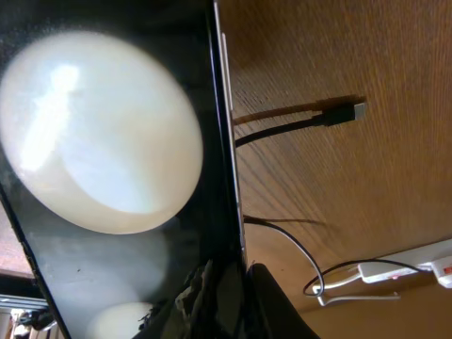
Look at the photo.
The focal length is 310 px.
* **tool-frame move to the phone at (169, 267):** 2.0 centimeters left; 0.2 centimeters up; 0.3 centimeters forward
